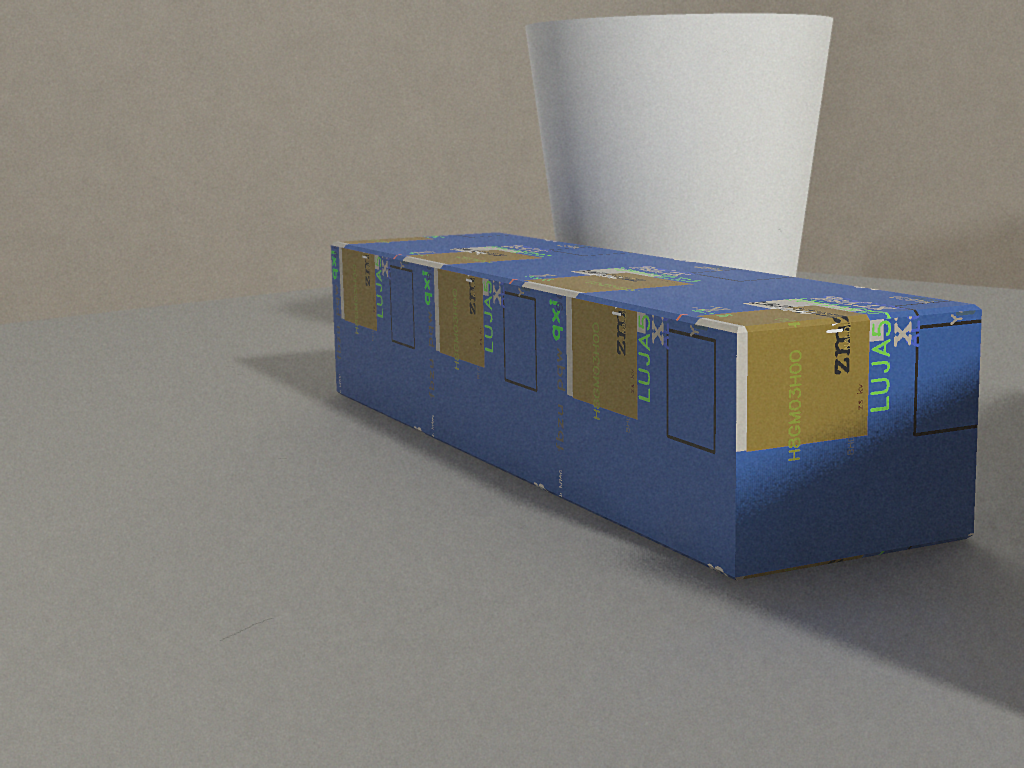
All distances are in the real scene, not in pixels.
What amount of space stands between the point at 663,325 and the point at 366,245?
0.458 ft

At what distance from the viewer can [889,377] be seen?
9.10 inches

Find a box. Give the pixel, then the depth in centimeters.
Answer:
[675, 391], 23.4 centimeters

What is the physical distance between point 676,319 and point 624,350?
0.056 feet

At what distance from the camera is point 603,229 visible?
365 millimetres

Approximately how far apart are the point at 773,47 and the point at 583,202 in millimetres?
57

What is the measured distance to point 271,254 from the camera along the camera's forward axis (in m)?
2.914

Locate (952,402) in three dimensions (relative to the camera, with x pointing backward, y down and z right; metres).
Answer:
(-0.237, 0.003, 0.069)

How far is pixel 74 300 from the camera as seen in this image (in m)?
2.845

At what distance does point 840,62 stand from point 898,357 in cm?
301.9

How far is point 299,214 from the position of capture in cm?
291.4

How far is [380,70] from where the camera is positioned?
2.902 m

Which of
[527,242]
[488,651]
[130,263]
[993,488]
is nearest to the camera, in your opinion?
[488,651]

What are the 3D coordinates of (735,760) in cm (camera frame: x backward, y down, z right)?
(-16.4, 4.1, 2.4)

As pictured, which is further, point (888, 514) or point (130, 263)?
point (130, 263)

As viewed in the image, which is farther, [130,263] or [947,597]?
[130,263]

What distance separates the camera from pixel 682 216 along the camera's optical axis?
0.356 meters

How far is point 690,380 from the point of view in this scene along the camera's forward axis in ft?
0.754
